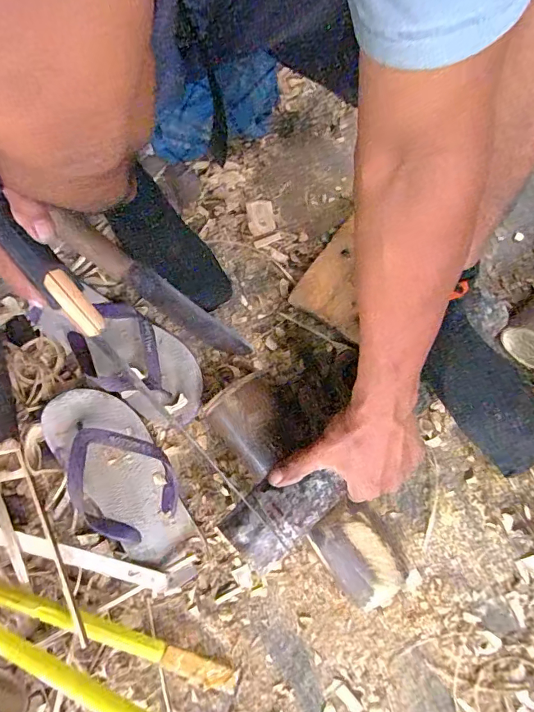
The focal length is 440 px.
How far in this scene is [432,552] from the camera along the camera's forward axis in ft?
1.734

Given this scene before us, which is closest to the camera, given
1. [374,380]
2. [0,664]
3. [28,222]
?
[28,222]

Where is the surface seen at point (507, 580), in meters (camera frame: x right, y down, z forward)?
(0.274, 0.256, 0.522)

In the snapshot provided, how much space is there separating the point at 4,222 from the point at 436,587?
0.570 meters

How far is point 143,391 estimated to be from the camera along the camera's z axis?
1.778 feet

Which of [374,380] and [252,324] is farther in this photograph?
[252,324]

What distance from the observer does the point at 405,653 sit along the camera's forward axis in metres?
0.508

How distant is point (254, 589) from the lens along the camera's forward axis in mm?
522

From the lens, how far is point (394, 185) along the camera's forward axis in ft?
0.969

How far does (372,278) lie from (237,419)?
0.777ft

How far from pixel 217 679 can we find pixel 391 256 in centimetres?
47.8

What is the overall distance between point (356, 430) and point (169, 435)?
9.50 inches

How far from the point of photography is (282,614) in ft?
1.697

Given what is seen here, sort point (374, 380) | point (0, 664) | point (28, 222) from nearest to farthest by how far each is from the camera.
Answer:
point (28, 222) < point (374, 380) < point (0, 664)

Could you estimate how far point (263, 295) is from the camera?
58.4 centimetres

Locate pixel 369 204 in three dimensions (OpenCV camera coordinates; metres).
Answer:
(0.072, -0.107, 0.311)

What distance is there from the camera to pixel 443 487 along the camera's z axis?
53.9 centimetres

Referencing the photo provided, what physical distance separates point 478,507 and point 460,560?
64 mm

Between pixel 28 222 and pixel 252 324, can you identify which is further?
pixel 252 324

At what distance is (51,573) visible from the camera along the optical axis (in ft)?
1.710

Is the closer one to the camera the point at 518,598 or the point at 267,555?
the point at 267,555

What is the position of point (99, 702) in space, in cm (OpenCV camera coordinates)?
(-17.1, 35.2, 45.6)

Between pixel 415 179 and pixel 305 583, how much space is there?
0.447 metres
